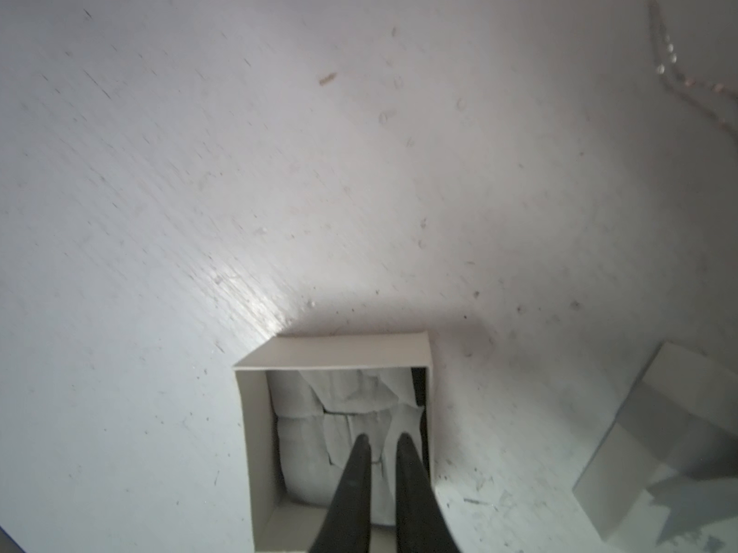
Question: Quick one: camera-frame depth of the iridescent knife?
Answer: Not in view.

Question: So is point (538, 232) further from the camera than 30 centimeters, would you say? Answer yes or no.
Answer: No.

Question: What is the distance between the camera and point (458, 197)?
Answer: 13 centimeters.

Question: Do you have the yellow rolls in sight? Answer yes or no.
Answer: No.

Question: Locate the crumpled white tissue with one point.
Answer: (307, 431)

